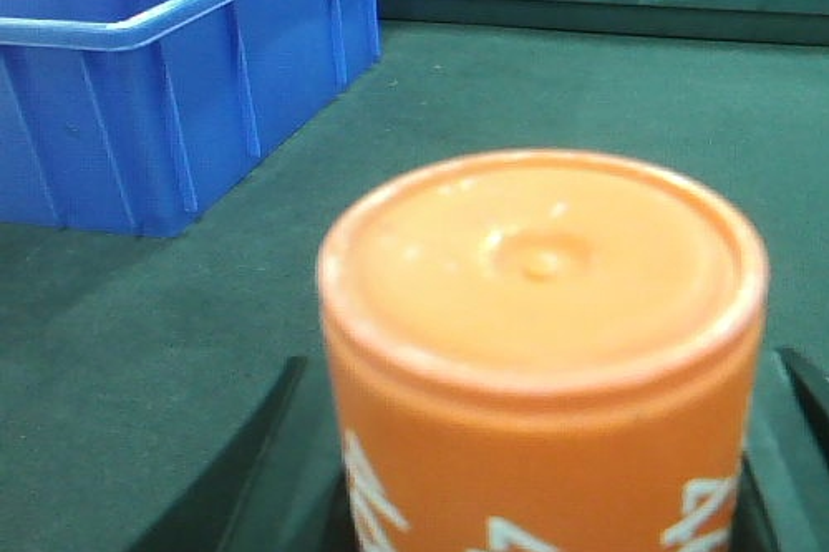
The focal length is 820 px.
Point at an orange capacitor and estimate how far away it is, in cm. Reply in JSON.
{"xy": [542, 362], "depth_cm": 7.1}
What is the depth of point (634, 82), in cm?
91.3
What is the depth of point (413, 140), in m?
0.781
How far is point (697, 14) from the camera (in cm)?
103.1
